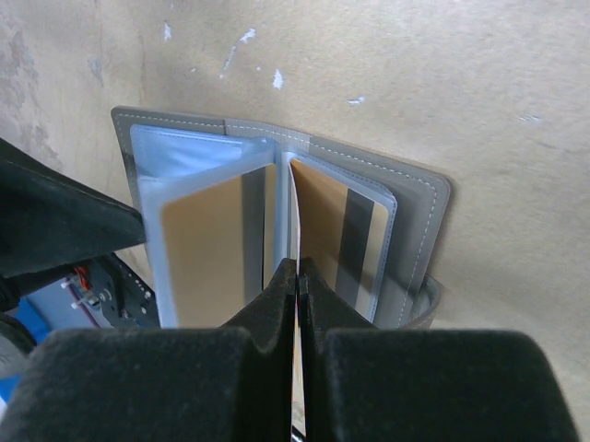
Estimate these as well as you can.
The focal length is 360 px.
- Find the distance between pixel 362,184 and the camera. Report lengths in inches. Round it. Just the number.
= 5
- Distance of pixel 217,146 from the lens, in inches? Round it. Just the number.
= 7
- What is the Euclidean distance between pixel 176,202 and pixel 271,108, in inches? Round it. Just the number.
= 2
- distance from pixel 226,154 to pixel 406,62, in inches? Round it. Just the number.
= 4
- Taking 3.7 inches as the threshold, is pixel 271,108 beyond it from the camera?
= yes
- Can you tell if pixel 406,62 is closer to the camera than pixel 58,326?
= yes
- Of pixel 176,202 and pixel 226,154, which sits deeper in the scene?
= pixel 226,154
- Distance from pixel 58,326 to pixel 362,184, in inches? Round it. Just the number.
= 28
